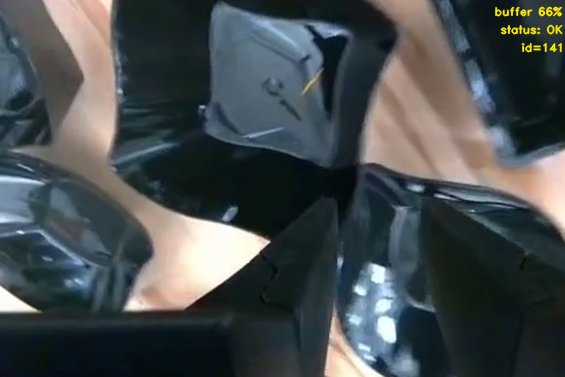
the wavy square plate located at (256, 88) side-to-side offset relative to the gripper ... 40 mm left
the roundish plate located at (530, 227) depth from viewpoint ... 131 mm
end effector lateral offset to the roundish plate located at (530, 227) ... 46 mm right
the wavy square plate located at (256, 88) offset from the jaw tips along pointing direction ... 49 mm
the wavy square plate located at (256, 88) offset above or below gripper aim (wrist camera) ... 21 mm up
